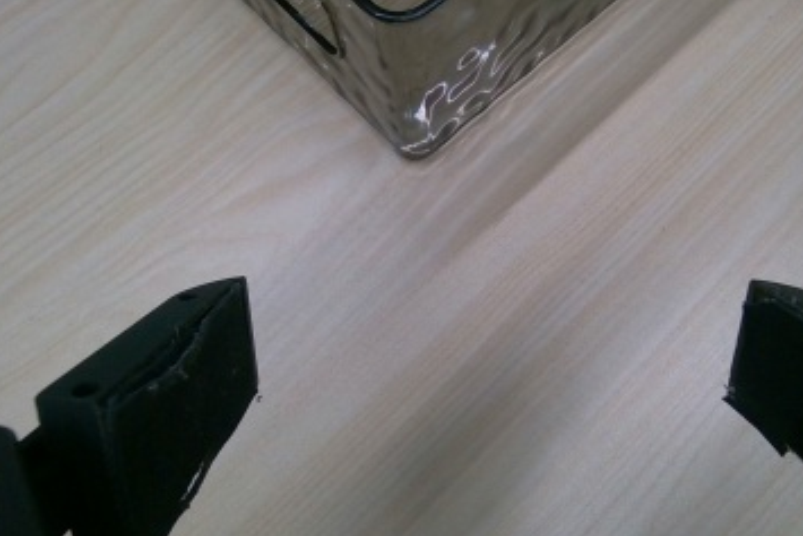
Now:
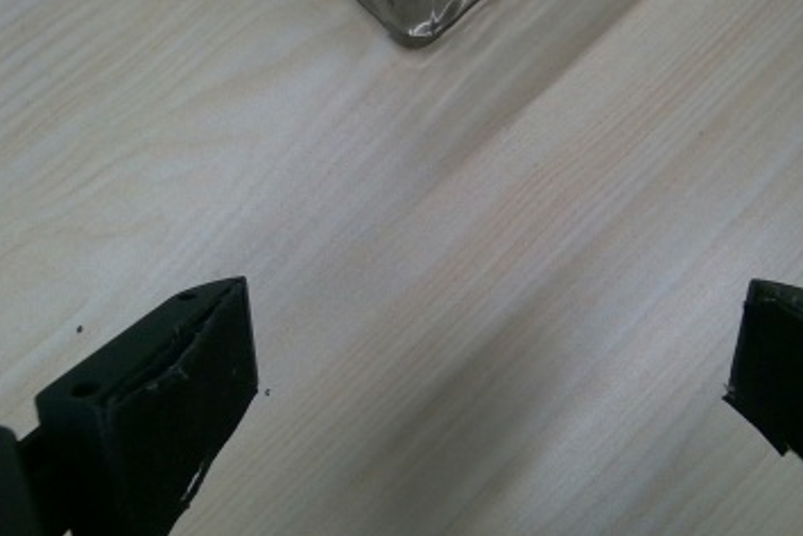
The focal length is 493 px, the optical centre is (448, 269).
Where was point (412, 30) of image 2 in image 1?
[411, 147]
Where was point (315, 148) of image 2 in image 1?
[331, 243]
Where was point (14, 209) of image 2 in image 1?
[81, 295]
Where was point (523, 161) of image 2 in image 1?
[508, 254]
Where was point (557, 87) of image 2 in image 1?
[537, 190]
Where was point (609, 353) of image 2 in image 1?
[586, 425]
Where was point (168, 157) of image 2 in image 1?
[208, 251]
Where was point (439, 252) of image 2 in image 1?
[435, 333]
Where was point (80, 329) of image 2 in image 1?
hidden
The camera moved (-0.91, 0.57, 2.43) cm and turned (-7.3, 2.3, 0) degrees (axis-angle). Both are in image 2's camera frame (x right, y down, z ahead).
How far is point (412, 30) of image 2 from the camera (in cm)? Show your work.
In image 1: (411, 147)
Lens distortion: small
Corrected for the turn = (411, 147) rotated by (7.3, -2.3, 0) degrees = (389, 77)
Shift in y = 77 − 30 = 47 px
Pixels from centre = 77 − 269 = -192 px
Depth = (focal length × move down − pixels from centre × move ahead) / shift = (493 × 0.57 − (-192) × 2.43) / 47 = (281.01 − (-466.56)) / 47 = 747.57 / 47 = 15.9 cm
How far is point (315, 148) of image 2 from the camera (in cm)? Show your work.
In image 1: (331, 243)
Lens distortion: small
Corrected for the turn = (331, 243) rotated by (7.3, -2.3, 0) degrees = (308, 179)
Shift in y = 179 − 148 = 31 px
Pixels from centre = 179 − 269 = -90 px
Depth = (focal length × move down − pixels from centre × move ahead) / shift = (493 × 0.57 − (-90) × 2.43) / 31 = (281.01 − (-218.7)) / 31 = 499.71 / 31 = 16.1 cm
